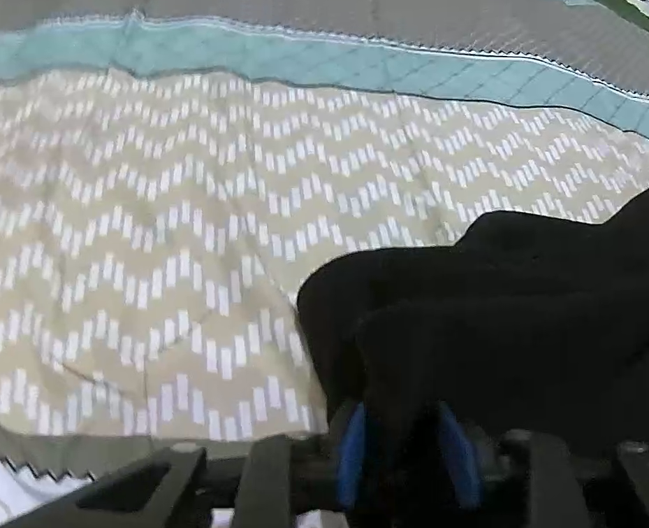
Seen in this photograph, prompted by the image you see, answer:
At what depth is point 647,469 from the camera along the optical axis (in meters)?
0.073

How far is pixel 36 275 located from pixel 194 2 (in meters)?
0.318

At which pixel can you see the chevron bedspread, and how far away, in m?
(118, 243), 0.255 m

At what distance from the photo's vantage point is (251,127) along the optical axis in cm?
33.2

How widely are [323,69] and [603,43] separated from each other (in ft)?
1.223

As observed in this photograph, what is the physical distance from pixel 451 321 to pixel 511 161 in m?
0.212

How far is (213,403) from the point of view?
0.699 feet

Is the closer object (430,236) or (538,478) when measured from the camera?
(538,478)

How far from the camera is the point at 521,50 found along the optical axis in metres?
0.464

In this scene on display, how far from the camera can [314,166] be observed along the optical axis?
317 millimetres

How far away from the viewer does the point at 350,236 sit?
0.924 ft

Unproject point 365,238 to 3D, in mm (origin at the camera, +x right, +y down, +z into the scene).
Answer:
(22, -14, 282)

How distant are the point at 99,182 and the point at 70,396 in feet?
0.426

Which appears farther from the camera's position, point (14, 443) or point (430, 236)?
point (430, 236)

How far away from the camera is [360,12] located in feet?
1.513

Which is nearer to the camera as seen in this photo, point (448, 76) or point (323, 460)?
point (323, 460)

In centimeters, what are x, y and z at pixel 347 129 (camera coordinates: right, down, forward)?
(1.4, -9.1, 34.6)

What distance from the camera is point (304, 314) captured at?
9.25 inches
